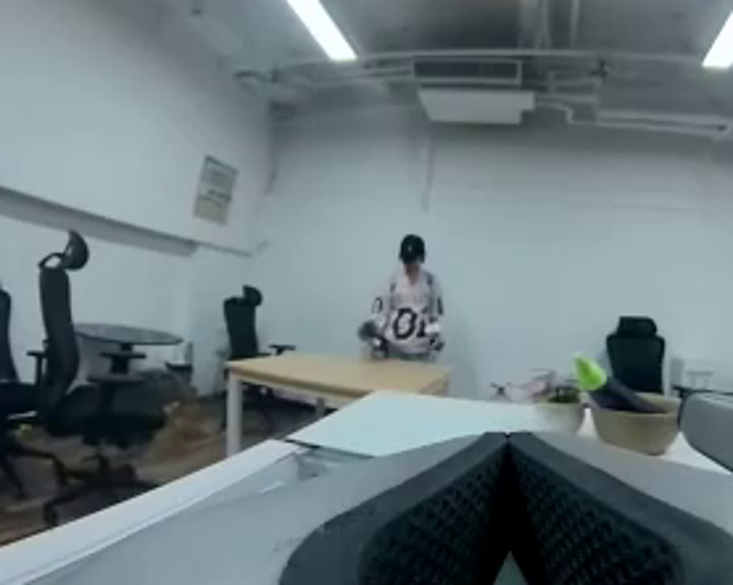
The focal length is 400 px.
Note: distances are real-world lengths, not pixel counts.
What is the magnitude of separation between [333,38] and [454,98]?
113.9 cm

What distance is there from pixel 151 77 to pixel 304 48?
1.404 m

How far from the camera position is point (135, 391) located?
1890mm

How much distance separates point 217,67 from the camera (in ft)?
11.401

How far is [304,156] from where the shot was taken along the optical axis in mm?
4237

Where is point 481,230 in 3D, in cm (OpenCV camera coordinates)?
(100.7, -55.0, 343.1)

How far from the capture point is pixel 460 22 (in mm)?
2853

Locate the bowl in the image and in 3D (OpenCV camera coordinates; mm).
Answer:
(639, 422), at (261, 141, 331)

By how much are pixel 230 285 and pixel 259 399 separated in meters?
1.154

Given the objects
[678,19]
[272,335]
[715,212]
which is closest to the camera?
[678,19]

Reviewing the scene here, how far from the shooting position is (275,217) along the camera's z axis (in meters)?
4.311

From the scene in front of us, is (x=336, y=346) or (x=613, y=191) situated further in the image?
(x=336, y=346)

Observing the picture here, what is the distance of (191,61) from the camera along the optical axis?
126.03 inches

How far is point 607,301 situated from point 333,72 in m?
3.267

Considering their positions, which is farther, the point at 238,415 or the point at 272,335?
the point at 272,335

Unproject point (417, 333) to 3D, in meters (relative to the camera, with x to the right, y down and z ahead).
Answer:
(0.342, 0.284, 2.748)

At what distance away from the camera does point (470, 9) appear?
104.74 inches

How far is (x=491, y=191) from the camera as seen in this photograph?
341.0 cm
